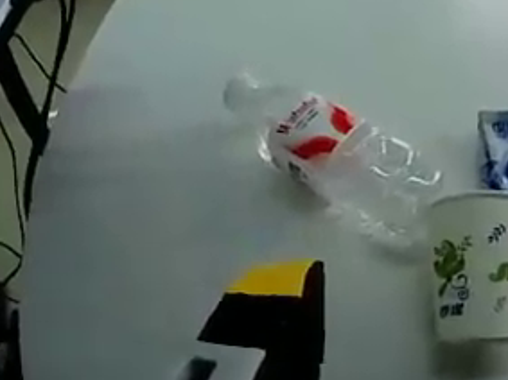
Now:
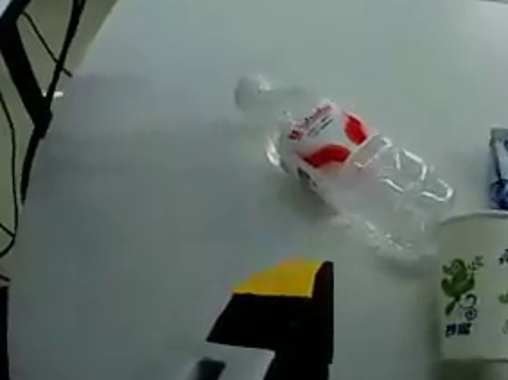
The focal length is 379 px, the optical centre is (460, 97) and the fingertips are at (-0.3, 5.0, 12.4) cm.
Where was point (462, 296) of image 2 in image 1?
[453, 277]
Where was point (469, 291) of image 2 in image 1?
[460, 271]
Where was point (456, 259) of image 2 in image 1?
[445, 240]
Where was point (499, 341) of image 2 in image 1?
[492, 320]
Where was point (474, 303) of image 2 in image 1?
[466, 283]
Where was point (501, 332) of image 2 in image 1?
[494, 311]
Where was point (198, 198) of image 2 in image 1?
[192, 199]
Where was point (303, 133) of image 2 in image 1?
[290, 127]
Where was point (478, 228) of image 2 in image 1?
[465, 208]
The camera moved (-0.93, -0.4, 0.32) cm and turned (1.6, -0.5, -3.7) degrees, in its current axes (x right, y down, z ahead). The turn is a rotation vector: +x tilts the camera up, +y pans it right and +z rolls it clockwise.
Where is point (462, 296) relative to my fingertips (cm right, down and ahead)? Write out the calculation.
Match in image 1: (453, 277)
Lens distortion: too large to triangulate
Depth ≈ 17.4 cm
Right of the camera ≈ 0.1 cm
Down from the camera ≈ 10.2 cm
From the fingertips = (right, down, depth) − fingertips = (0.1, 10.2, 17.4) − (-0.3, 5.0, 12.4) = (0.4, 5.2, 5.0) cm
Is that point where the fingertips would close? no
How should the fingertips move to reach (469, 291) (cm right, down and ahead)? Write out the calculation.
Match in image 1: (460, 271)
Lens distortion: too large to triangulate
Depth ≈ 17.5 cm
Right of the camera ≈ 0.5 cm
Down from the camera ≈ 9.9 cm
From the fingertips = (right, down, depth) − fingertips = (0.5, 9.9, 17.5) − (-0.3, 5.0, 12.4) = (0.8, 4.9, 5.1) cm
Is that point where the fingertips would close? no
